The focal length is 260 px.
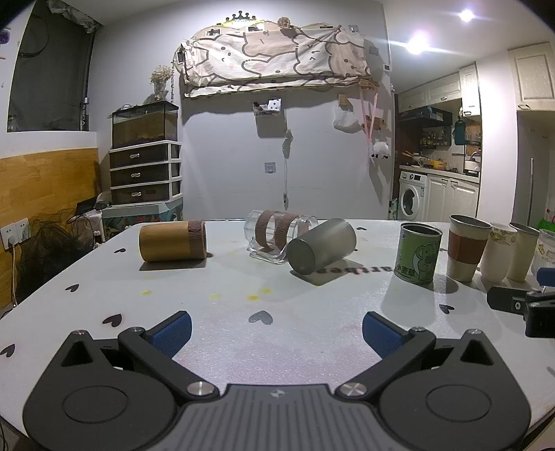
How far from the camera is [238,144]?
119.9 centimetres

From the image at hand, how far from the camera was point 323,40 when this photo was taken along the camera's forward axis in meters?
0.972

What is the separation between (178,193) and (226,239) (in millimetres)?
812

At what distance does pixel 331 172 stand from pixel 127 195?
1010 mm

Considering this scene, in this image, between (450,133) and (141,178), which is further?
(450,133)

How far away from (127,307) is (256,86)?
115.9cm

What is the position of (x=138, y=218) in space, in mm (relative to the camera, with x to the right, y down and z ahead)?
(-608, -153, 1022)

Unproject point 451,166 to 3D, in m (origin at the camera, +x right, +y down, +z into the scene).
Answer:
(2.081, -1.032, 2.443)

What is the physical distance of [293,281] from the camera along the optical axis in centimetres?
38.6

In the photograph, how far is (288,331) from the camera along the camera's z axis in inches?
10.80

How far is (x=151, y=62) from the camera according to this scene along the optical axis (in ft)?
3.255

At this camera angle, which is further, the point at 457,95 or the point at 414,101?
the point at 414,101

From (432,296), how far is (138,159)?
119.3cm

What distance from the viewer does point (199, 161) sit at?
1224 millimetres

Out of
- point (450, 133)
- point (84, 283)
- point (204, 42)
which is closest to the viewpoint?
point (84, 283)

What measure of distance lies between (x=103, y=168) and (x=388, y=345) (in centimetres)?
160.0

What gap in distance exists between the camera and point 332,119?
115.5 centimetres

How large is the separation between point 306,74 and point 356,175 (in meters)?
0.582

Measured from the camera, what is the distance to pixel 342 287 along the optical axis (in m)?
0.366

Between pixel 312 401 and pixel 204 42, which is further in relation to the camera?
pixel 204 42

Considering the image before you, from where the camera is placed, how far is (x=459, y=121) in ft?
6.980

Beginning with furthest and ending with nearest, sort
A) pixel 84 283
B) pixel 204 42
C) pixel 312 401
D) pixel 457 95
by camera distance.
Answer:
pixel 457 95 → pixel 204 42 → pixel 84 283 → pixel 312 401

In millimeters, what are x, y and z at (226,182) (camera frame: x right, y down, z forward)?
(-255, -359, 1267)
